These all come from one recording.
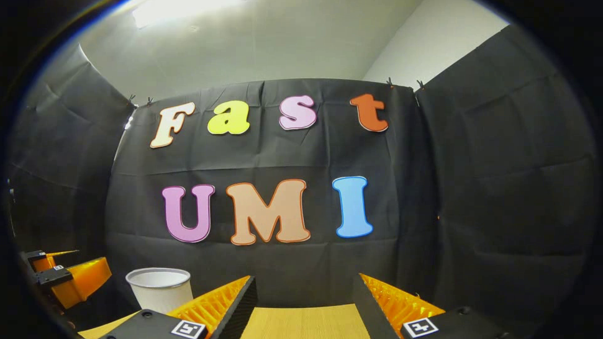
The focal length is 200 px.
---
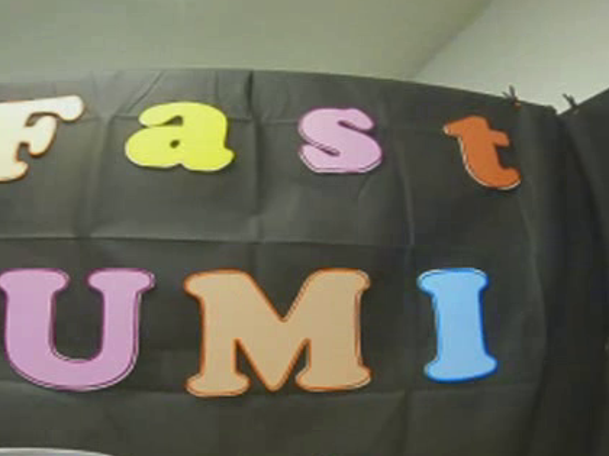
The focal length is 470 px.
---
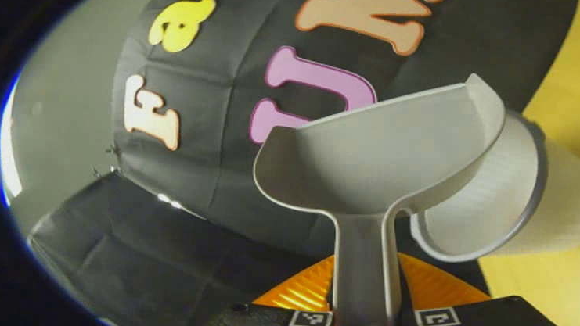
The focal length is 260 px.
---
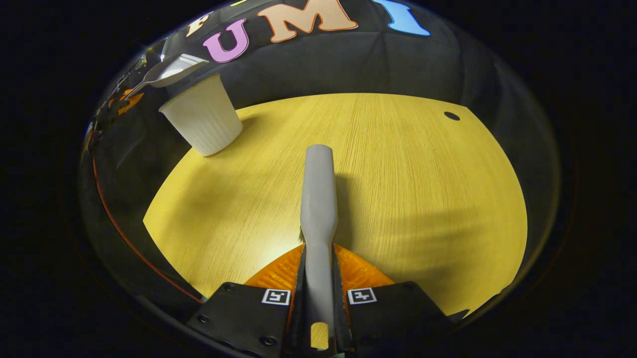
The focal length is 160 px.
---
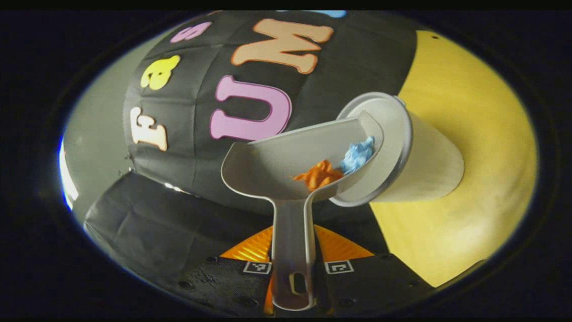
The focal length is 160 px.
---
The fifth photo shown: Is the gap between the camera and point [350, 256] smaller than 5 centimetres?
no
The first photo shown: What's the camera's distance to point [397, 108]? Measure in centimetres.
Depth: 90.8 centimetres.
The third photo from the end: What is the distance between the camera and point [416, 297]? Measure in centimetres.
Approximately 7.4 centimetres.
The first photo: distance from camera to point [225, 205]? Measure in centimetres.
Looks like 75.0 centimetres.
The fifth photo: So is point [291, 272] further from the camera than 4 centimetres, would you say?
yes
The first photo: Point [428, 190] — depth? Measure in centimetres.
Roughly 81.0 centimetres.
